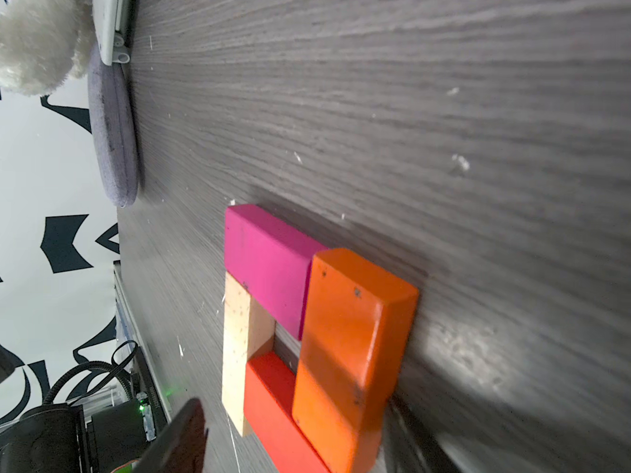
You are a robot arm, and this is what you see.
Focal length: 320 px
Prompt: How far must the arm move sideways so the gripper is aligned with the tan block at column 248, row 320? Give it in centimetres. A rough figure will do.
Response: 2 centimetres left

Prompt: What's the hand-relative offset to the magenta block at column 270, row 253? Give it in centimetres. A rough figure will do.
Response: 1 centimetre left, 3 centimetres up and 4 centimetres forward

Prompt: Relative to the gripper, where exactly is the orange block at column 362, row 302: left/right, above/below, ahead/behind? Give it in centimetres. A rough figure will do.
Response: 2 centimetres right, 4 centimetres up and 0 centimetres forward

